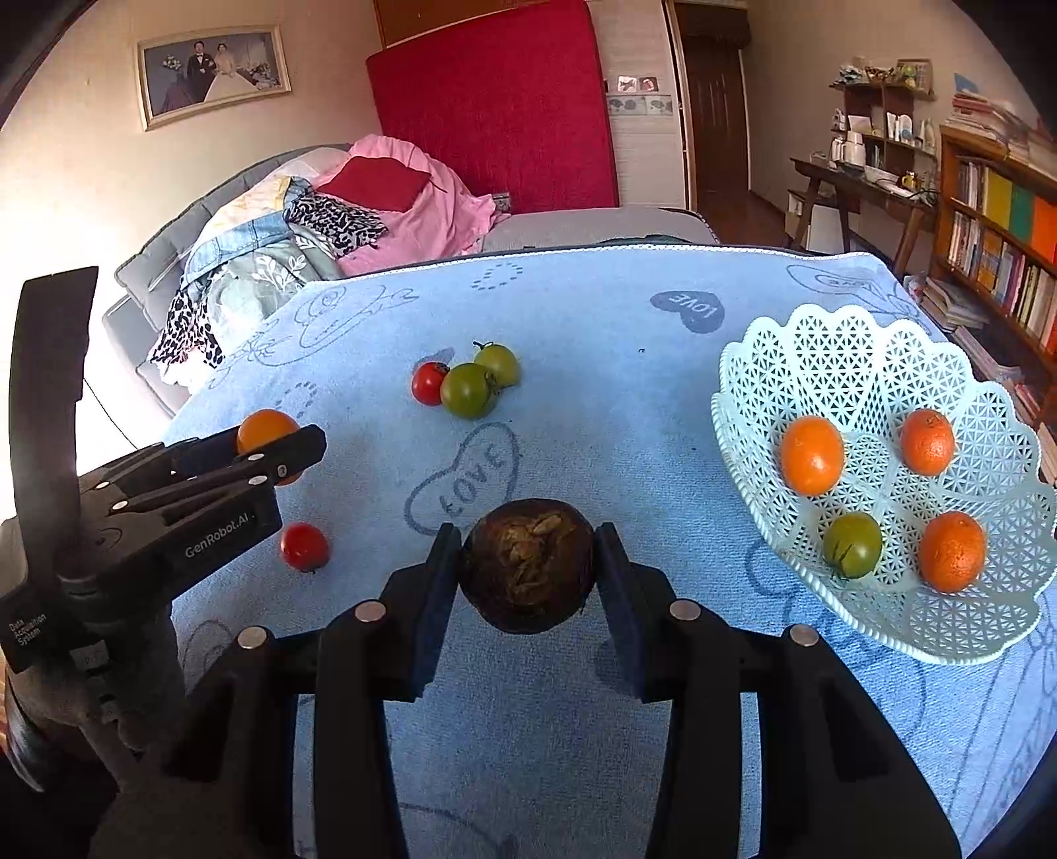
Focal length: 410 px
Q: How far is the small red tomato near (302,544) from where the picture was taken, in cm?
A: approximately 18.3 centimetres
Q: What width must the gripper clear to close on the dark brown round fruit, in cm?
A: approximately 3.6 centimetres
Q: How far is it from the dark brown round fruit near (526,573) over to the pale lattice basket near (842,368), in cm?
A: approximately 22.9 centimetres
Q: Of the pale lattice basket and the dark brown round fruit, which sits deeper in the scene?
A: the pale lattice basket
